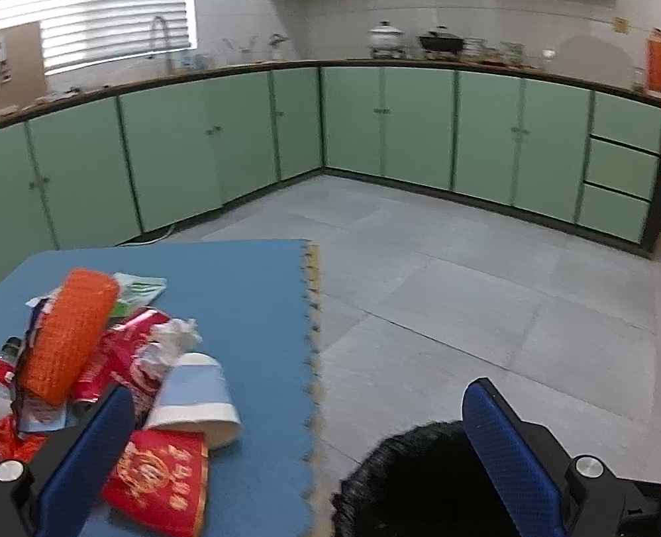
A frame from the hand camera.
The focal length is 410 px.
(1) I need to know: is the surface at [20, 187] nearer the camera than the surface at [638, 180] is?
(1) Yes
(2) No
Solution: 1
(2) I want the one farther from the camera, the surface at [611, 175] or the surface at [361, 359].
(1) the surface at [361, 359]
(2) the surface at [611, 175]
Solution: 2
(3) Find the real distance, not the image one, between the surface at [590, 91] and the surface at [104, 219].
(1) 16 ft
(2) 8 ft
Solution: 2
